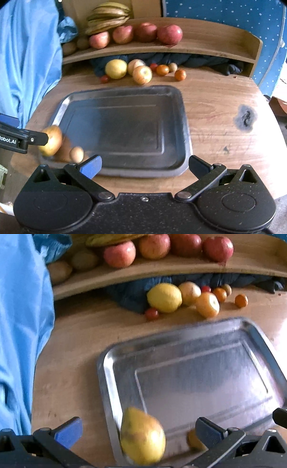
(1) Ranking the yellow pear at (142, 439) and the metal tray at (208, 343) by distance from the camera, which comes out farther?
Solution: In terms of distance to the camera, between the yellow pear at (142, 439) and the metal tray at (208, 343) the larger belongs to the metal tray.
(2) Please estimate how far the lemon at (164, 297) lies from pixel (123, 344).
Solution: The direct distance between the lemon at (164, 297) and pixel (123, 344) works out to 0.112 meters.
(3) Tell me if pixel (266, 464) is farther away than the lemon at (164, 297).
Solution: nope
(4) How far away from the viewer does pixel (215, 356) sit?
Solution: The camera depth at pixel (215, 356) is 0.273 meters.
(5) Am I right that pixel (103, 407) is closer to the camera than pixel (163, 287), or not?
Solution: yep
